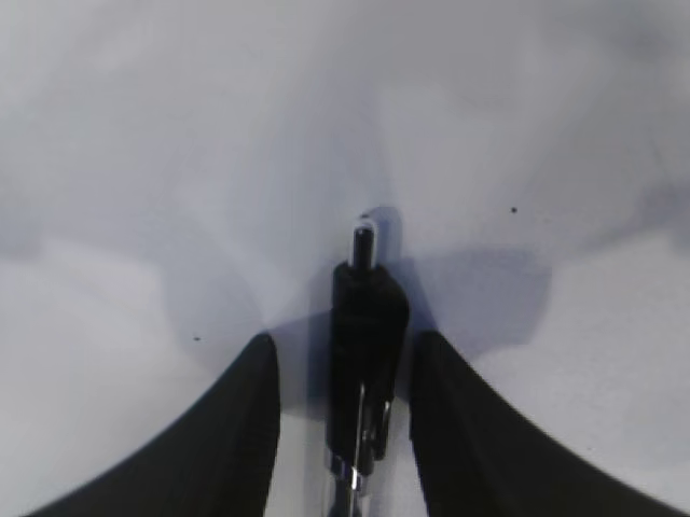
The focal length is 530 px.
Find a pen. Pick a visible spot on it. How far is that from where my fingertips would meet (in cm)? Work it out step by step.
Where the fingertips would meet: pixel (341, 348), depth ≈ 12.1 cm
Pen: pixel (370, 307), depth ≈ 10.5 cm
Forward = object depth - fingertip depth = 10.5 - 12.1 = -1.6 cm
Right of the fingertips ≈ 0.6 cm
Down from the fingertips ≈ -1.2 cm
Total distance = √(forward² + right² + down²) = √((-1.6)² + 0.6² + (-1.2)²) = 2.1 cm
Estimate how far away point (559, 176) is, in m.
0.106
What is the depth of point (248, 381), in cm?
9.3
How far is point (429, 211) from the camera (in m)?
0.108
